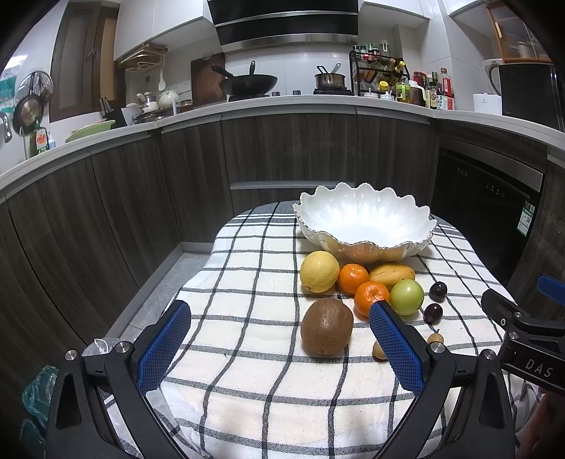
Which lies at a shorter distance from the camera: the surface at (x=242, y=344) or the surface at (x=303, y=209)?
That's the surface at (x=242, y=344).
What distance separates the surface at (x=353, y=284) from the surface at (x=311, y=67), in centimetres?
Looks like 144 centimetres.
How far does the surface at (x=353, y=284) lie from the point of view of this shot, in centimetres?
The camera is 28 centimetres from the surface at (x=353, y=284).
Tell me if the surface at (x=441, y=333) is beyond 10 centimetres from the camera.
yes
Kindly provide the distance between the surface at (x=435, y=334) and the surface at (x=441, y=333). (Unit: centimetres)
About 3 centimetres, straight-line.
Looking at this photo, what's the depth of the surface at (x=311, y=67), in centimetres?
Around 108 centimetres.
Who's closer to the camera, the surface at (x=448, y=278) or the surface at (x=435, y=334)?
It's the surface at (x=435, y=334).
How far apart are the surface at (x=242, y=344) and the surface at (x=303, y=209) in real space, point to point, in centimetres?
About 30 centimetres apart.
